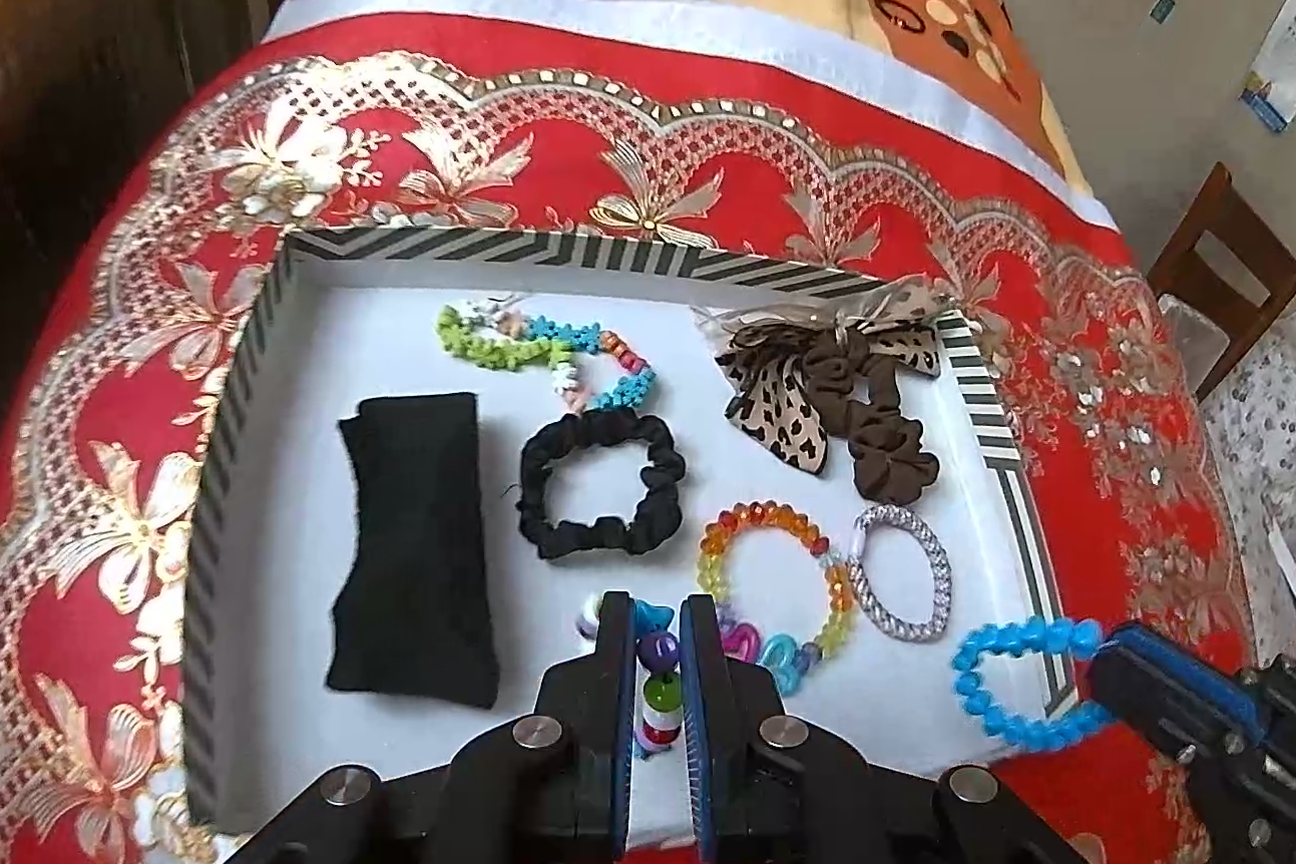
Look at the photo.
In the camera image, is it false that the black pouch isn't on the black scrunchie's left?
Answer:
yes
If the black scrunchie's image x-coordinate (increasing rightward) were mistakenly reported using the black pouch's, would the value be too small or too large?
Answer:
too small
